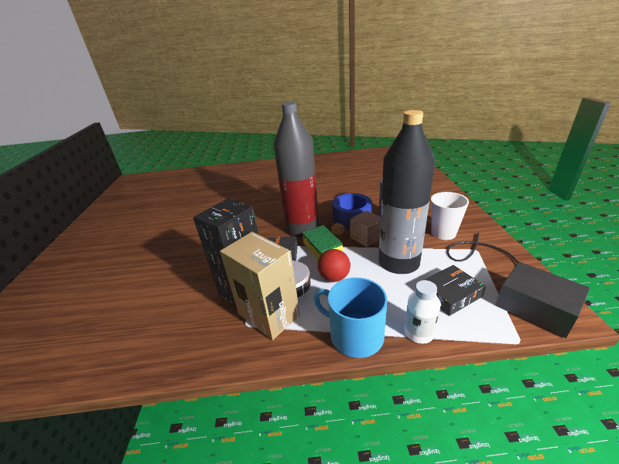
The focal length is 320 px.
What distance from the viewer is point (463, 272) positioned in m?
0.60

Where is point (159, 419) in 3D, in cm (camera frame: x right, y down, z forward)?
(-55.5, 69.5, 117.8)

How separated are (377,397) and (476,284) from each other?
2.618 feet

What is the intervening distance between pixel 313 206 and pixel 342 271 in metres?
0.21

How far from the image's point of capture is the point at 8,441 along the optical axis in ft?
2.28

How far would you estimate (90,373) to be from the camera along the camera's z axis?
20.59 inches

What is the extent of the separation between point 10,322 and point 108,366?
0.29 meters

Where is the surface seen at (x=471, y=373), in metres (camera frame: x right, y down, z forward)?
(0.625, 0.548, 1.226)

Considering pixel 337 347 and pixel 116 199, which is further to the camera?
pixel 116 199

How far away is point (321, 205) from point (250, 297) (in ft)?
1.53

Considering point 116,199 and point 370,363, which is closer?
point 370,363

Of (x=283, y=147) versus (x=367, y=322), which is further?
(x=283, y=147)

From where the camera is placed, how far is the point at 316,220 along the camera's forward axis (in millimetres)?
798

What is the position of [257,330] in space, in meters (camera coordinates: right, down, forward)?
(-0.093, 0.176, 0.568)

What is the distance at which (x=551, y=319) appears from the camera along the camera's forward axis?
50.5 cm

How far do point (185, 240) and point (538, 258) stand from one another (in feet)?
5.97

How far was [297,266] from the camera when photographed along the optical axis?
2.125 ft

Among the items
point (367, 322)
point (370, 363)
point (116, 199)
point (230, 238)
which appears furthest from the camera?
point (116, 199)

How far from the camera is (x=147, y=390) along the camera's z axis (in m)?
0.49

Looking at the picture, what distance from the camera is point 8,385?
516mm

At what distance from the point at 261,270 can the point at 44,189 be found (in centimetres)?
79.0

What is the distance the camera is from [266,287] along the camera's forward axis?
0.48 meters

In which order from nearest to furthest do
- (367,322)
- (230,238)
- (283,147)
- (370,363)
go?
(367,322)
(370,363)
(230,238)
(283,147)
